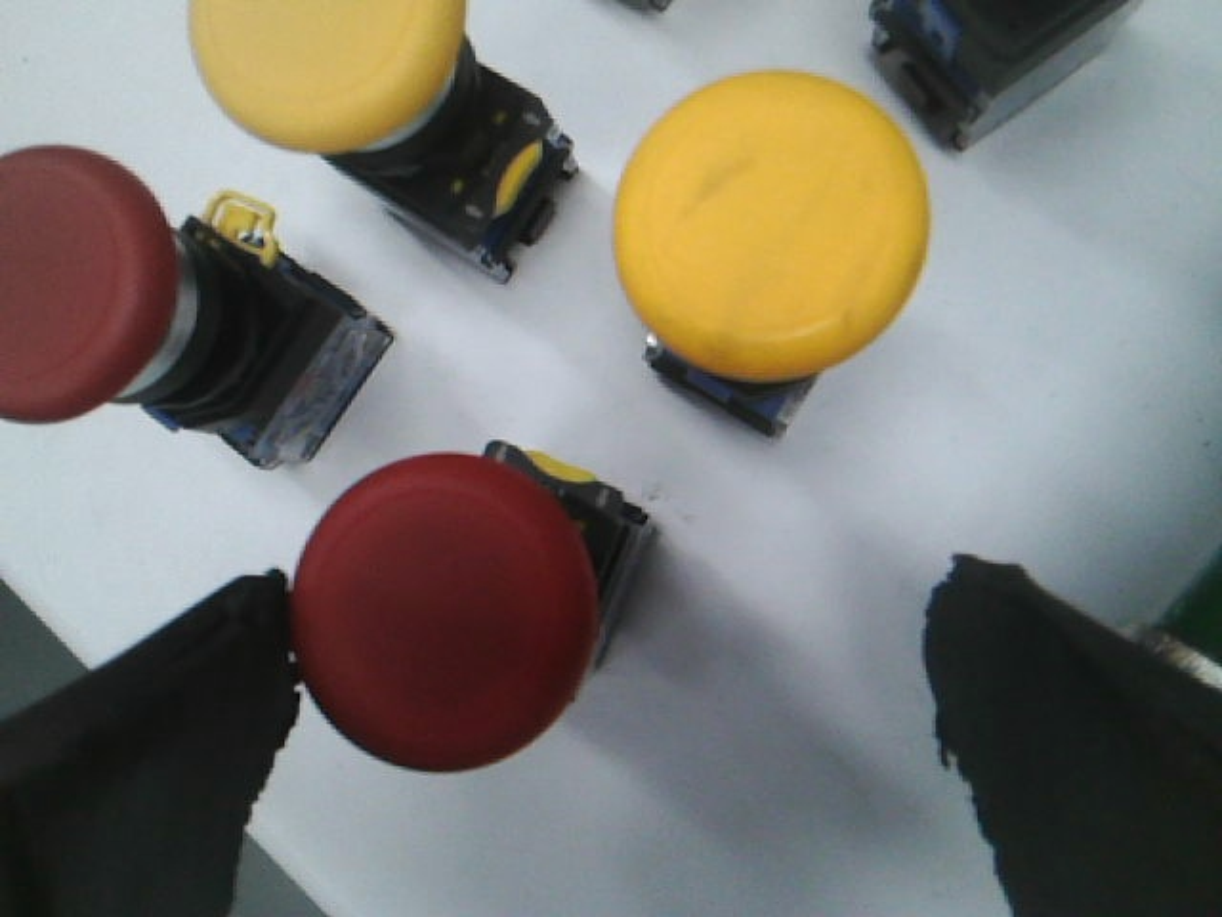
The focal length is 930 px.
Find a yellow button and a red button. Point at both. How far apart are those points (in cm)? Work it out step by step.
Yellow button: at (774, 201), depth ≈ 11.1 cm
Red button: at (447, 593), depth ≈ 11.3 cm
Difference in the image plane ≈ 6.1 cm
Depth difference = 11.3 - 11.1 = 0.2 cm
Straight-line distance = √(difference in the image plane² + depth difference²) = √(6.1² + 0.2²) = 6.1 cm
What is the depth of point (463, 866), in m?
0.183
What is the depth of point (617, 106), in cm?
19.4
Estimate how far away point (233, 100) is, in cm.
12.4
